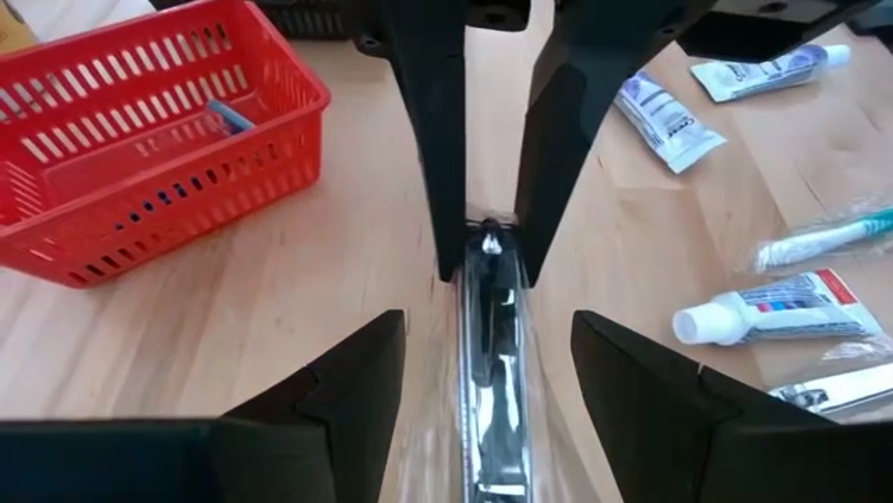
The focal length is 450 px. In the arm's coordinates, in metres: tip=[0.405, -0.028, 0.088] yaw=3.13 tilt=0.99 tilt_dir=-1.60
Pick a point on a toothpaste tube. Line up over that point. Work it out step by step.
Toothpaste tube: pixel (801, 308)
Spot straight below the gripper: (492, 334)
Error right in the picture ≈ 0.152 m
Error up in the picture ≈ 0.054 m
Picture right, in the arm's axes = (cos(yaw), sin(yaw)) = (cos(3.13), sin(3.13)) = (-1.000, 0.012)
Picture up, in the arm's axes = (-sin(yaw), cos(yaw)) = (-0.012, -1.000)
Move = error right × picture right + error up × picture up = 0.152 × (-1.000, 0.012) + 0.054 × (-0.012, -1.000) = (-0.153, -0.052) m
New position = tip + move = (0.405, -0.028) + (-0.153, -0.052) = (0.252, -0.080) m
Distance to move = √((-0.153)² + (-0.052)²) = 0.162 m
Lined up before the move (within 0.02 m)? 0.162 ≥ 0.02, so no
